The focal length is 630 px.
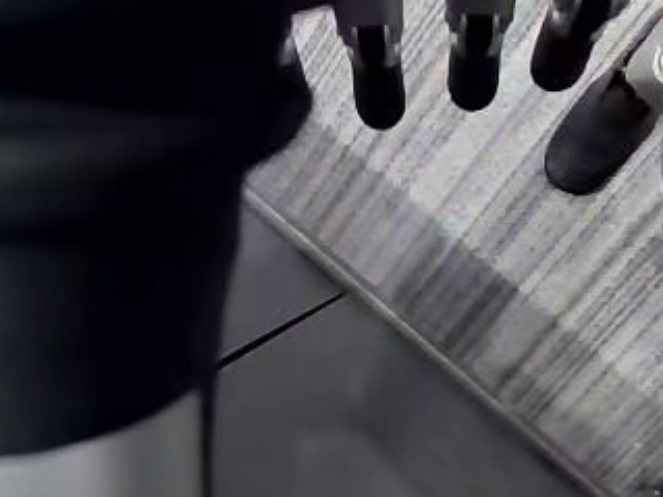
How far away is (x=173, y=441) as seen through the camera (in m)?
0.08

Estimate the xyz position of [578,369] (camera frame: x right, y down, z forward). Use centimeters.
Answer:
(24.1, 11.6, 59.6)

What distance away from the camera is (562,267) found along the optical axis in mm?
588

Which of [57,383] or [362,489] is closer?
[57,383]

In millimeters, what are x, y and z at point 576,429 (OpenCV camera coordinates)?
(242, 177, 606)

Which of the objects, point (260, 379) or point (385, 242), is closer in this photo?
point (260, 379)

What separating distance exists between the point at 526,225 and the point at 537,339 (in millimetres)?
114

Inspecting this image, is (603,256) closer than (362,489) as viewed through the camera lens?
No

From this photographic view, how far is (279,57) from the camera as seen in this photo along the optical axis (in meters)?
0.07

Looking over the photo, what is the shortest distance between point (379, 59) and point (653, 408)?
55.1 centimetres

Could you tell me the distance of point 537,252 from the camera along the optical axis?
0.60 metres

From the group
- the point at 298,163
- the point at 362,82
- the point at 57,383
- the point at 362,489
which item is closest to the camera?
the point at 57,383

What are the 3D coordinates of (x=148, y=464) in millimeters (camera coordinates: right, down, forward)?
(-21, 25, 77)

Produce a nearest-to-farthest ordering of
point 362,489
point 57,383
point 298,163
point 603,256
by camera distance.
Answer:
point 57,383 → point 362,489 → point 603,256 → point 298,163

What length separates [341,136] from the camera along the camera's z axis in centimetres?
65.6

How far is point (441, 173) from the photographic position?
2.037ft

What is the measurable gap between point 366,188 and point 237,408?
1.340 ft

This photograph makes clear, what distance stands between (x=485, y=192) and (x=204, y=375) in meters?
0.56

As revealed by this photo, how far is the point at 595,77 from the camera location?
0.57 m

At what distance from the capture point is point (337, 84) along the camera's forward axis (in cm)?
65.0

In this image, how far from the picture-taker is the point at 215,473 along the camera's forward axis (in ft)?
0.78

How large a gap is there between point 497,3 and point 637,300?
0.51 metres
